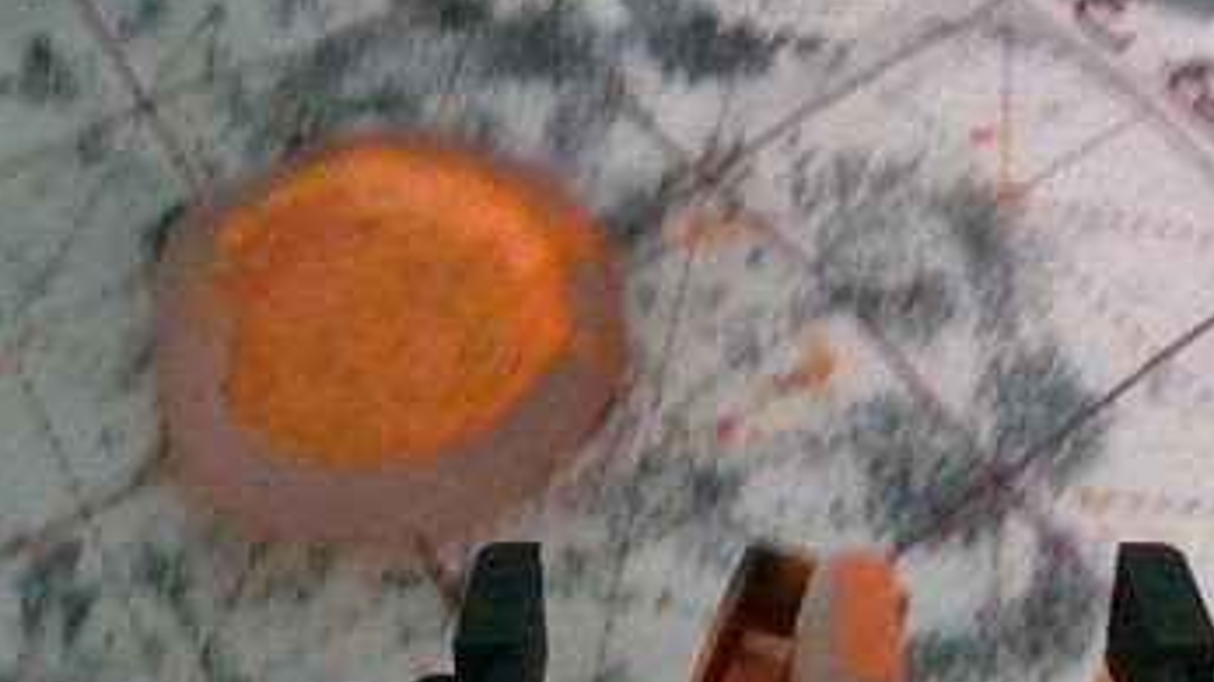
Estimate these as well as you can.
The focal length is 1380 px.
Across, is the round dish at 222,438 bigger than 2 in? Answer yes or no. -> yes
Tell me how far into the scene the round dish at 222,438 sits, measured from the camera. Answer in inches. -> 10.1 in
